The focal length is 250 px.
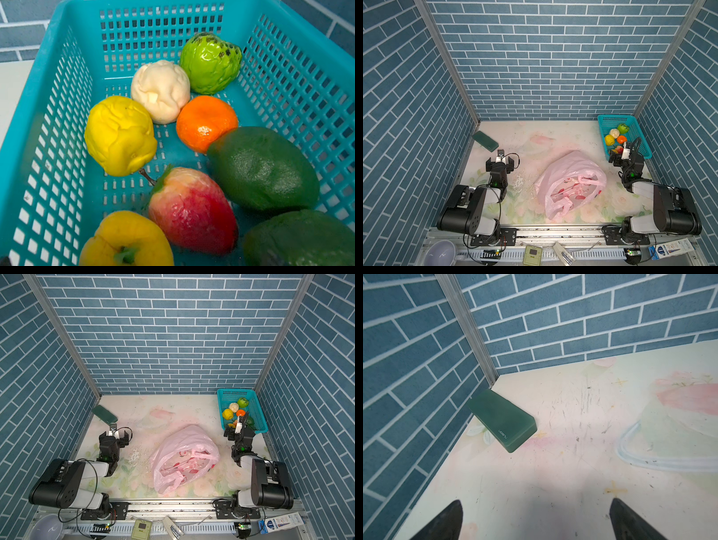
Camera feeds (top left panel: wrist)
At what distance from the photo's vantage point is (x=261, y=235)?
0.184m

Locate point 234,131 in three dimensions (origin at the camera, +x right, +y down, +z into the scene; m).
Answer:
(0.048, -0.001, 0.237)

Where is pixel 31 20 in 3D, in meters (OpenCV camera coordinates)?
(-0.240, -0.173, 0.365)

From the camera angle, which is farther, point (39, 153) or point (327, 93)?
point (327, 93)

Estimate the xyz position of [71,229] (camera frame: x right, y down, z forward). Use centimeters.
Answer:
(-8.2, 7.0, 18.0)

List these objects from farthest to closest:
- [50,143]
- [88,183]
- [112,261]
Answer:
1. [88,183]
2. [50,143]
3. [112,261]

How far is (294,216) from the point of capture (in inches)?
7.50

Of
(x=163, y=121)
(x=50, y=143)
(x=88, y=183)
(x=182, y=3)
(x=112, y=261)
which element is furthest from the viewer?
(x=182, y=3)

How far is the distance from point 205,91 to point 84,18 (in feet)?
0.588

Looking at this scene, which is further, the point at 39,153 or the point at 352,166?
the point at 352,166

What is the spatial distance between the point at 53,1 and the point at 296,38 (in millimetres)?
340

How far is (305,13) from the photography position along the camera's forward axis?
388 mm

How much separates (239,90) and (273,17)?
0.300 feet

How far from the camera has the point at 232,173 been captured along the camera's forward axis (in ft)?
0.711

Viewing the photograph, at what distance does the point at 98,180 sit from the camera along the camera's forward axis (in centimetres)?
24.2

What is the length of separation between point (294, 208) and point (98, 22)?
0.289m

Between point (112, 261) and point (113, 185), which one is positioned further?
point (113, 185)

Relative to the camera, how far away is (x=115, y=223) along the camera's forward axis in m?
0.159

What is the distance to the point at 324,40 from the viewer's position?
252 mm

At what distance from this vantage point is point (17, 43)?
38.2 centimetres

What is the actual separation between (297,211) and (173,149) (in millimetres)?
123

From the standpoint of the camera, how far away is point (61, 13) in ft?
0.840

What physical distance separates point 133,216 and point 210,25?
28.0 centimetres
